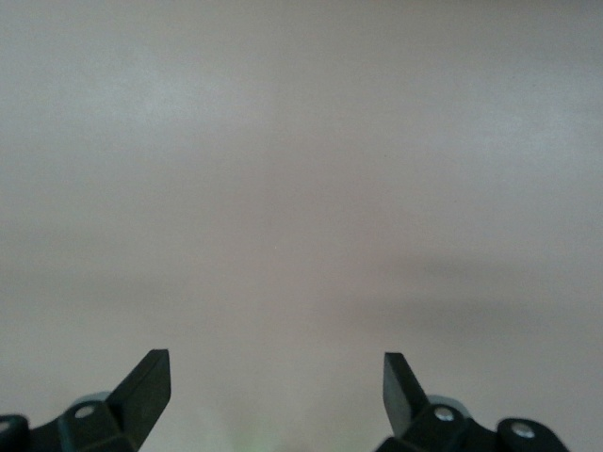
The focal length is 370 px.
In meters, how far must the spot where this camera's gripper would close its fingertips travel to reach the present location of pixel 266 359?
0.47

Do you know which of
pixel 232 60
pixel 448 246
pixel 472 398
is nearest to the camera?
pixel 232 60

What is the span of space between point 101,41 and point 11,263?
0.38 meters

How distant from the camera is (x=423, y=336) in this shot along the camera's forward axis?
591 millimetres

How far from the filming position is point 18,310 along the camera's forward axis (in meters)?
0.60

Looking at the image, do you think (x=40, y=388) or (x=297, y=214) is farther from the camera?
(x=40, y=388)

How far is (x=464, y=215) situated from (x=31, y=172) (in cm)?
67.3

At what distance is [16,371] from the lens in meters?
0.62

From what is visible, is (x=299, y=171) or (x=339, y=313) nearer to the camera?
(x=299, y=171)

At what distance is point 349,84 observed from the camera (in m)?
0.53

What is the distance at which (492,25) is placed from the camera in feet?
1.67

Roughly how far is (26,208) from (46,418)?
372 millimetres

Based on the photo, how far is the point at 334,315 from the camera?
591mm

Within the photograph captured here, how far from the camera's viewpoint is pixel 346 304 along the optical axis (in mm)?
587

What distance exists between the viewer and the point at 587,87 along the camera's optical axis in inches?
20.46

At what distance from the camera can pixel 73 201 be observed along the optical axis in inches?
22.39

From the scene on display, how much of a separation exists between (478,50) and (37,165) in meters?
0.68

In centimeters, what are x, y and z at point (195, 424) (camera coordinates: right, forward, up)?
(-18.9, 63.1, -34.3)

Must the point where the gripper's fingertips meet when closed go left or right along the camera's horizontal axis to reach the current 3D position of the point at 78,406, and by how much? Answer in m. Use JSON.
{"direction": "left", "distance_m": 0.062}

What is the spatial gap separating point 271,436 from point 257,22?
0.67 meters

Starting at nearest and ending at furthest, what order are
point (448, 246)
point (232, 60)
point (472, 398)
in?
point (232, 60) < point (448, 246) < point (472, 398)

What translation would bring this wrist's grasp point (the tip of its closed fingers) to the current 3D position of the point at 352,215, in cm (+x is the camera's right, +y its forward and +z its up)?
(8.6, 39.9, 7.9)

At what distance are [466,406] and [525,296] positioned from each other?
0.21m

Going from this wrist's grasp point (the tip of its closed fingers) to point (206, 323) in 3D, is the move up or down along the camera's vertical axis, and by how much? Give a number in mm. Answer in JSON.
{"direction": "down", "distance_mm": 98}

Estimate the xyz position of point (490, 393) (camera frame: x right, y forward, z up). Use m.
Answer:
(0.311, 0.602, -0.277)

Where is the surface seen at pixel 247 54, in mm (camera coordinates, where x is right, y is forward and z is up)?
(-82, 526, 251)

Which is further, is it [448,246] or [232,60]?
[448,246]
